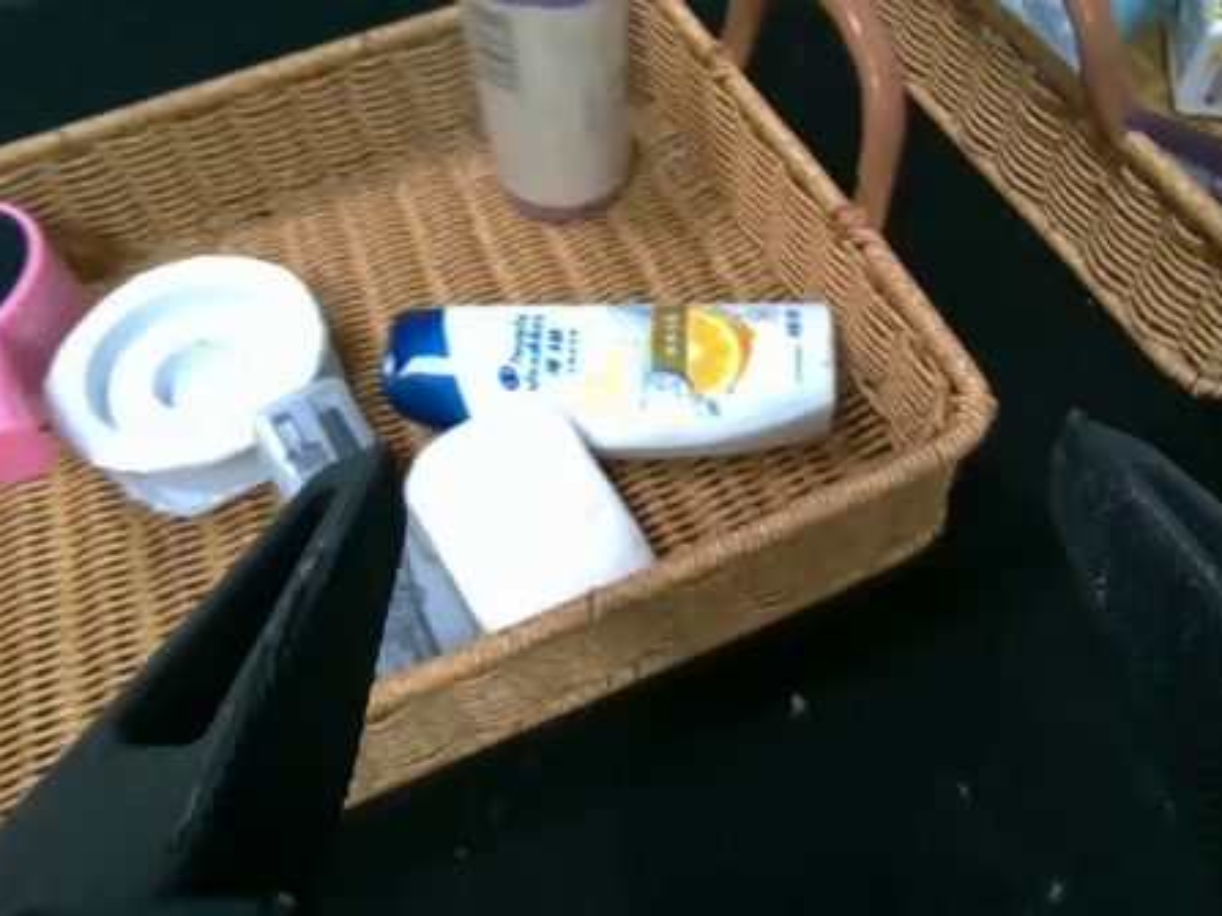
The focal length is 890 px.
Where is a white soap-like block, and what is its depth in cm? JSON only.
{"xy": [515, 520], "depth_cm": 28.7}
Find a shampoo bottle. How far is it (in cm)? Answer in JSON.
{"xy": [616, 375], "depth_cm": 31.4}
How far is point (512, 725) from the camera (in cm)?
28.7
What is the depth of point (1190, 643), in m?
0.09
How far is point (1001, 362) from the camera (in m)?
0.35
